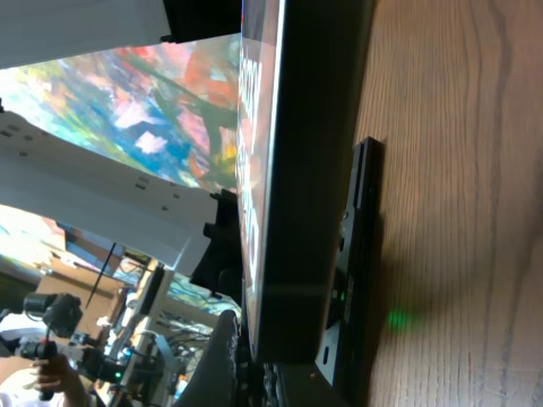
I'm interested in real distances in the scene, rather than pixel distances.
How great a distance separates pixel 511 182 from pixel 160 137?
1.085m

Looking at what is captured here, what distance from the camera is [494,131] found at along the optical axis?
0.308 meters

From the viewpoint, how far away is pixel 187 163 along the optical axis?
1282mm

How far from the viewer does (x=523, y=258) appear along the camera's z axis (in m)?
0.244

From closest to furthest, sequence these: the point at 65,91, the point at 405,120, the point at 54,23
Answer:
the point at 54,23, the point at 405,120, the point at 65,91

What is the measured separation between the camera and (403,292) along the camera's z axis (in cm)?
32.3

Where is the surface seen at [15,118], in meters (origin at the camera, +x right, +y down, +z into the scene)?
(-0.194, -0.065, 0.261)

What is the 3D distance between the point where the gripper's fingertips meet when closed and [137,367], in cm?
145.3

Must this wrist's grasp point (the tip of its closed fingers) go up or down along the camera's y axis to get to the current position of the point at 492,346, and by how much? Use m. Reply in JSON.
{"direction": "down", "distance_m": 0.054}

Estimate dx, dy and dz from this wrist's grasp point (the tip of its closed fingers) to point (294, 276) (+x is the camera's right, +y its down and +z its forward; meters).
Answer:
(0.011, -0.024, -0.043)

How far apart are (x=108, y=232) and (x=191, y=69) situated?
29.69 inches

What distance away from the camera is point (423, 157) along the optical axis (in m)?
0.373

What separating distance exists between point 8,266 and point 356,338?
13.777ft

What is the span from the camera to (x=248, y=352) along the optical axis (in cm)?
7.3

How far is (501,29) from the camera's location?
1.158 ft

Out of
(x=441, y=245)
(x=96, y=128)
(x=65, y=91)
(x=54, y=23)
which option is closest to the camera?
(x=54, y=23)

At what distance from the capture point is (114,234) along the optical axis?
10.91 inches

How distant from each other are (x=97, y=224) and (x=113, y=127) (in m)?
1.047

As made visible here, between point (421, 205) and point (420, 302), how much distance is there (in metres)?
0.092

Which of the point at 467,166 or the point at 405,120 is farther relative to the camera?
the point at 405,120

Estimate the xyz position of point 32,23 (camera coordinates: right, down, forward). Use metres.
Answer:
(-0.133, -0.100, 0.192)

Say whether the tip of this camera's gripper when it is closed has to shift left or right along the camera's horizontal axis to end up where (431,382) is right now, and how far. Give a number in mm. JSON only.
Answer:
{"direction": "right", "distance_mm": 119}

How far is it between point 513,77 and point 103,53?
3.141 feet

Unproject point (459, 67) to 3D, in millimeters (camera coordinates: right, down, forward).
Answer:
(189, -137, 383)

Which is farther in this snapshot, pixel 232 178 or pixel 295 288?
pixel 232 178

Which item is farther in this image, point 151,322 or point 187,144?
point 151,322

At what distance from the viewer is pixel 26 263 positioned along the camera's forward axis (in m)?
3.320
